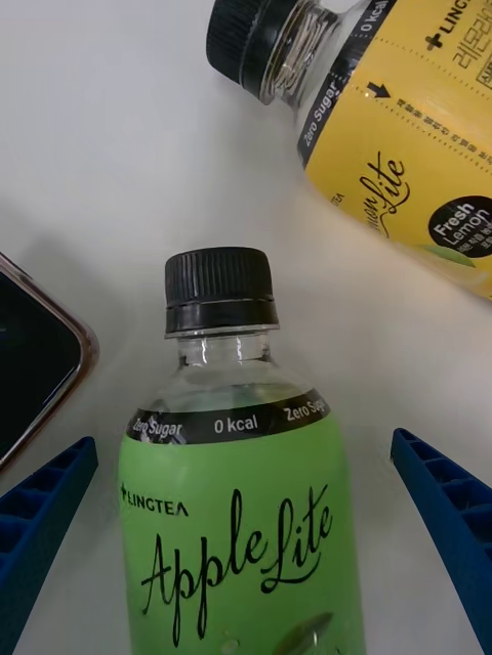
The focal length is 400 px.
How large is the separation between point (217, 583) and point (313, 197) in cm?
12.8

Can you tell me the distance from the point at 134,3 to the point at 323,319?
5.52 inches

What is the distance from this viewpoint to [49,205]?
0.484 ft

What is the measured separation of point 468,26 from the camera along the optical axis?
0.091 m

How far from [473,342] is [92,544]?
0.160 m

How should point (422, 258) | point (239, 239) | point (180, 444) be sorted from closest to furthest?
point (180, 444), point (422, 258), point (239, 239)

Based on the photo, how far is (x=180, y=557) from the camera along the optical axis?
0.278 feet

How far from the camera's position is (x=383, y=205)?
11.2cm

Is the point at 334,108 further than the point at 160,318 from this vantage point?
No

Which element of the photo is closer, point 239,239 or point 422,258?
point 422,258

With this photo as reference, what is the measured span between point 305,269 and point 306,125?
0.052m

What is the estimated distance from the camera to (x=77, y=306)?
146 millimetres

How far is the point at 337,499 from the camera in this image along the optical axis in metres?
0.094

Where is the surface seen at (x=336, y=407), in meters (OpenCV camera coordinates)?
(0.034, 0.030, 0.149)

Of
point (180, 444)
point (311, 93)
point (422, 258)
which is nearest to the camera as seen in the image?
point (180, 444)

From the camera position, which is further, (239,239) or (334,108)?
(239,239)

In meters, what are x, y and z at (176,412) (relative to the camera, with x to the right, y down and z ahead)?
(-0.016, 0.020, 0.093)

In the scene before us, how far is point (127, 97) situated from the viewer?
0.150 meters

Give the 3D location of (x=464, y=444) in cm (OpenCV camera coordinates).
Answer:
(8.3, 4.4, 15.1)

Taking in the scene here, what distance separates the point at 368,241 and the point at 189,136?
78 mm

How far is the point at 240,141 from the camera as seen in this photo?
15.1 centimetres

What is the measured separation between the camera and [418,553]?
14.9cm

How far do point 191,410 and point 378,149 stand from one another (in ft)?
0.262
